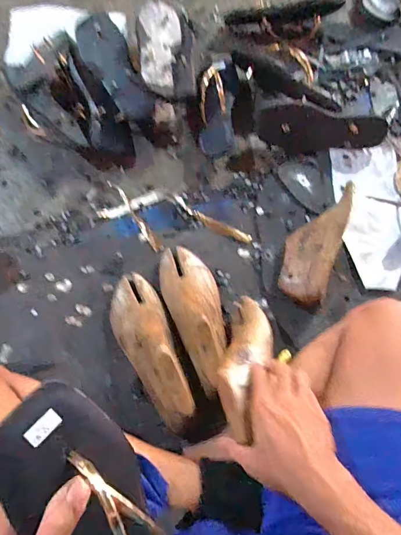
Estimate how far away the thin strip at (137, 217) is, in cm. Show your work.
Edges: (108, 180), (160, 252)
Actual size ~ 15.4 cm
Size in pixels = sqrt((160 - 108)**2 + (252 - 180)**2) = 89 px
Focal length ~ 390 px
Depth = focal length * actual size / size in pixels = 390 * 15.4 / 89 = 67.5 cm
